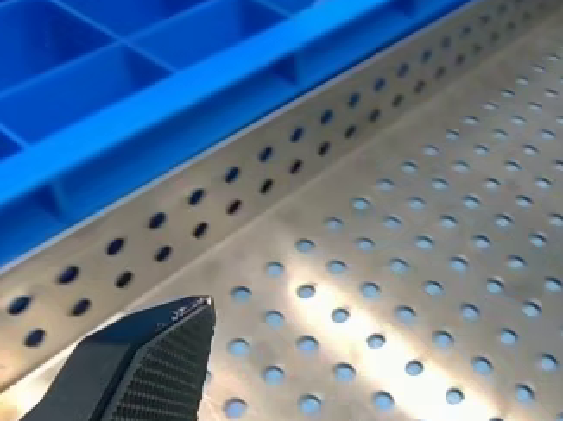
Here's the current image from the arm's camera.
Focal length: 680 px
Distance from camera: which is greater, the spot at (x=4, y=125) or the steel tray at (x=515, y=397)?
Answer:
The spot at (x=4, y=125)
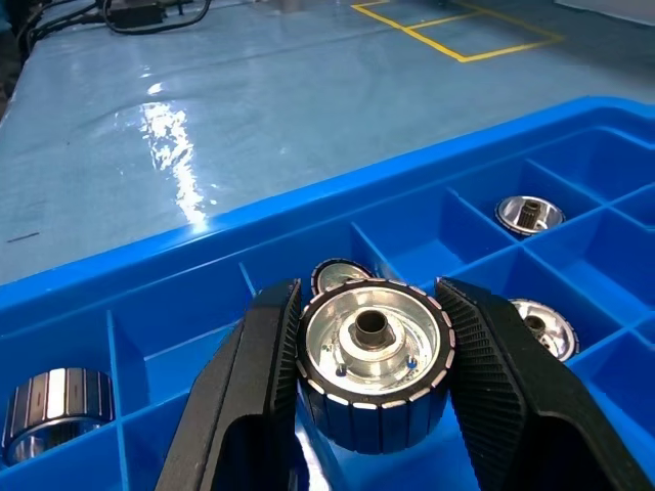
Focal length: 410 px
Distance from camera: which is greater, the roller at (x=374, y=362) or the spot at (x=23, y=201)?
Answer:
The spot at (x=23, y=201)
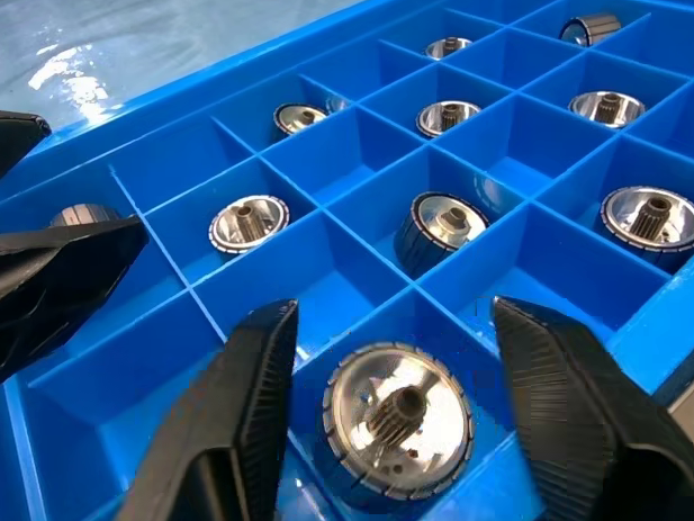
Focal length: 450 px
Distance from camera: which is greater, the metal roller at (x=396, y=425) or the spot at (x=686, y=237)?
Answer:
The spot at (x=686, y=237)
